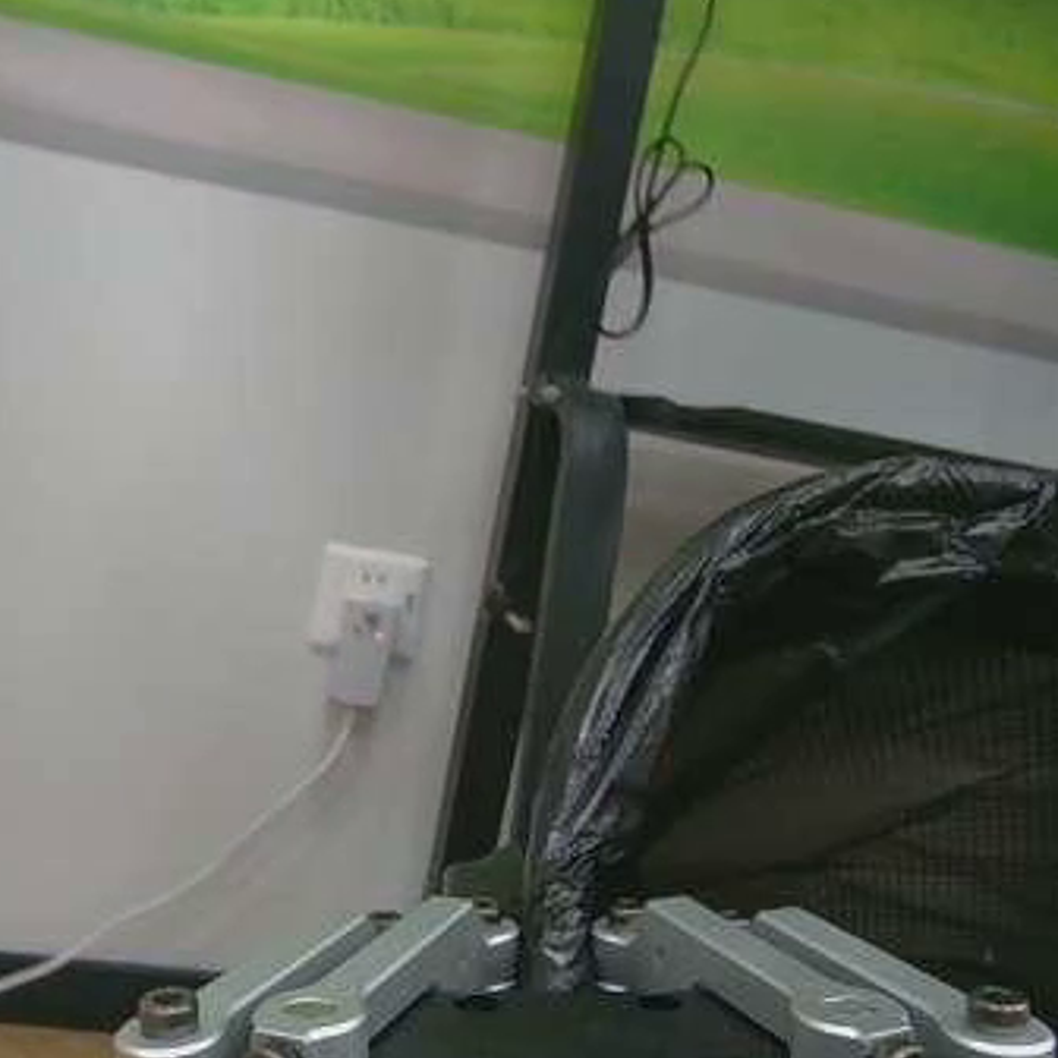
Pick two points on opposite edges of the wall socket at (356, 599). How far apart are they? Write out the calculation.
Real size: about 8.3 cm
Edge pixels: (315, 595), (419, 606)
Size in the image = sqrt((419 - 315)^2 + (606 - 595)^2) = 105 px
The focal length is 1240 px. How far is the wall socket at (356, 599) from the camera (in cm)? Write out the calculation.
Depth = focal length * real size / size in the image = 1240 * 8.3 / 105 = 98.0 cm
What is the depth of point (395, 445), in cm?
98.4
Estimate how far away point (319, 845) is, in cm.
103.1
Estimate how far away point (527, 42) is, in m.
0.945
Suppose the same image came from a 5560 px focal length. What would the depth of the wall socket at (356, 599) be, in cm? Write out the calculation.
Depth = focal length * real size / size in the image = 5560 * 8.3 / 105 = 439.5 cm
